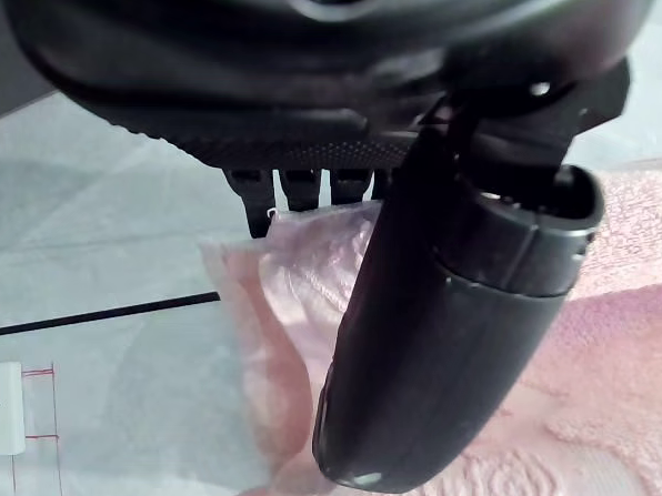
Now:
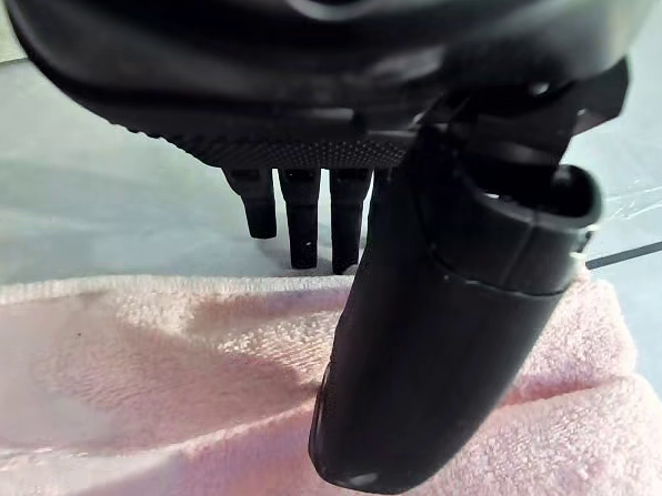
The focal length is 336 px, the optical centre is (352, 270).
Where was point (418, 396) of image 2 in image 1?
on the gripper
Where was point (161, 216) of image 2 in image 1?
hidden
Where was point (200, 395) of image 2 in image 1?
hidden
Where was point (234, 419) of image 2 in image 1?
hidden
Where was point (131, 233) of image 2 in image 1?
hidden
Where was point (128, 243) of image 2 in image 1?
hidden
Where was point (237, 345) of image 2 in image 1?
hidden
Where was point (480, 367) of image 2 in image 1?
on the gripper
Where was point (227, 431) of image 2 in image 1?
hidden
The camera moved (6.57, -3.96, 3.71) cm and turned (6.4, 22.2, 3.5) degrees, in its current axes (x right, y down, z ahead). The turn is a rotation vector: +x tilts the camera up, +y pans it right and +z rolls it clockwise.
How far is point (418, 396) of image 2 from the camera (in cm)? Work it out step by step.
In image 1: it moves with the camera, so can't triangulate
Depth by eye ≈ 5.6 cm
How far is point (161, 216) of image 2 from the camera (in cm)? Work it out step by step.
In image 1: hidden, so can't triangulate
Depth by eye ≈ 17.8 cm
